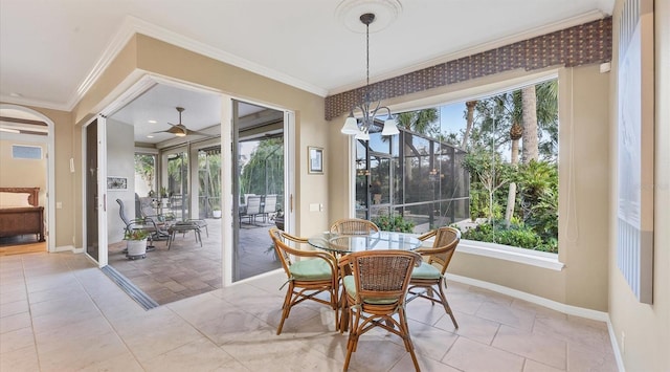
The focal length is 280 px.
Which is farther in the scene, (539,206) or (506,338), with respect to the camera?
(539,206)

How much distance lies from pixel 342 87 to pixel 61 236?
6.03m

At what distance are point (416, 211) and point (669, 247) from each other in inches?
119

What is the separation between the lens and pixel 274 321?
2.54 metres

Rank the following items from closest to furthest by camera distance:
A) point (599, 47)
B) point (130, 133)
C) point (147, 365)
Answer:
point (147, 365), point (599, 47), point (130, 133)

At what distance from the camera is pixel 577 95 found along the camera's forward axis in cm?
259

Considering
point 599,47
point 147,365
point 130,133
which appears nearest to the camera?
point 147,365

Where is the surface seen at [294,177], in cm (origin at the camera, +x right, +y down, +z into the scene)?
(-61, -13, 421)

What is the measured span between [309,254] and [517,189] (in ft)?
8.53

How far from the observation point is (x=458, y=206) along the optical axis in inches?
146

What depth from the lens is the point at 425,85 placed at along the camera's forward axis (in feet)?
11.5

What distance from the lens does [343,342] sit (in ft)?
7.25

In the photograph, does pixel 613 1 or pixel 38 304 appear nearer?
pixel 613 1

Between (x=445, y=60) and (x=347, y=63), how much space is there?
1.18m

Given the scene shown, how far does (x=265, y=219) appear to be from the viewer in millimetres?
4012

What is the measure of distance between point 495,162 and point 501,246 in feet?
3.30

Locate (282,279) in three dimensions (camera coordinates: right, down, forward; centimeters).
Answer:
(-70, 124, 370)

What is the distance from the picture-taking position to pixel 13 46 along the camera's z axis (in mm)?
3043

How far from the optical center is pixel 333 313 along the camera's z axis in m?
2.70

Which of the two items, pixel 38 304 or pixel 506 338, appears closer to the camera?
pixel 506 338

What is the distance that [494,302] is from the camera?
291 cm

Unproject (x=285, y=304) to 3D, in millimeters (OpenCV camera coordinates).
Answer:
(-440, 1046, 2461)

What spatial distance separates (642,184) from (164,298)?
403cm
